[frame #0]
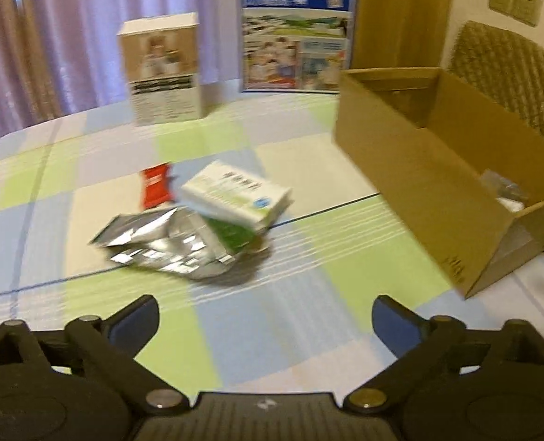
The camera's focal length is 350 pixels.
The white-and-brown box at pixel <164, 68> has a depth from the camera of 0.527 metres.
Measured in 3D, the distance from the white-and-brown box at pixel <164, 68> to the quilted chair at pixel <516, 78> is 0.834 metres.
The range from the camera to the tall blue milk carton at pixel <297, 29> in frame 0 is 0.597 metres.
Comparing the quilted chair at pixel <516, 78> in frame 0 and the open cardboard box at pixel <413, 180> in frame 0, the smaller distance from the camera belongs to the open cardboard box.
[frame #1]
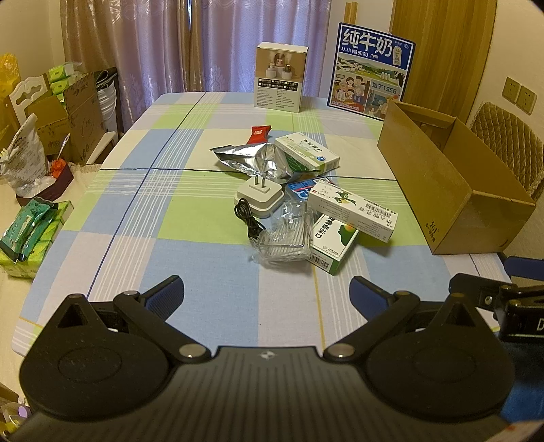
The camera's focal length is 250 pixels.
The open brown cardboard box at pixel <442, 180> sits 0.315 metres from the camera.
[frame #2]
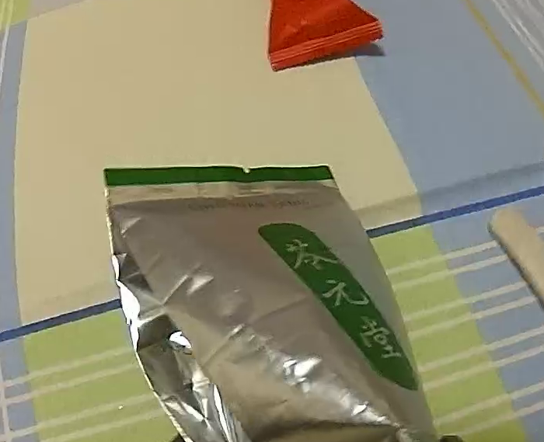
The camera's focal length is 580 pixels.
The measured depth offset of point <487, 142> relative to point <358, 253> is 0.058 metres.
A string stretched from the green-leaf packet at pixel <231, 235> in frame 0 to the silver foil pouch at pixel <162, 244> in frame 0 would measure 0.077 metres.
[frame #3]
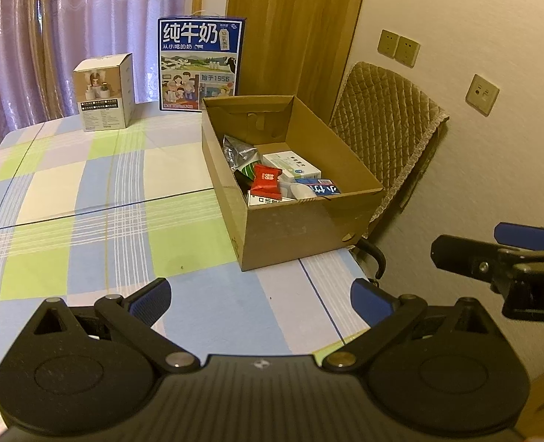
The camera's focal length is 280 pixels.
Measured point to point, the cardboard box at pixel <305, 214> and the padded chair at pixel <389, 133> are 0.603 metres apart.
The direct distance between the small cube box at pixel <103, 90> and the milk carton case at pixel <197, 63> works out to 0.257 metres.
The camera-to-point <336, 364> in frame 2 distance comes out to 0.122 metres.
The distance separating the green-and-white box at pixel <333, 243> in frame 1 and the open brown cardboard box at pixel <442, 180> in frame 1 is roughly 0.202 metres.
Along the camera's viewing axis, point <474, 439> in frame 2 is 0.157 metres out.
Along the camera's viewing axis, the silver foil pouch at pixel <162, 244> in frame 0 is 0.361 metres out.
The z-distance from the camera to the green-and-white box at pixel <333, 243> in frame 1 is 0.310 metres.
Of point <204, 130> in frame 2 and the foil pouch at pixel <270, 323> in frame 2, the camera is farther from point <204, 130> in frame 2.
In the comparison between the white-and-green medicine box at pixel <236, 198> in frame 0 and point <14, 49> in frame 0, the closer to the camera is the white-and-green medicine box at pixel <236, 198> in frame 0.
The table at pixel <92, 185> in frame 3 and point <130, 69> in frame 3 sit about 0.358 metres from each other.
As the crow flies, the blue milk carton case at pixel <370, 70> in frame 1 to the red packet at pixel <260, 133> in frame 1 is 0.410 metres.
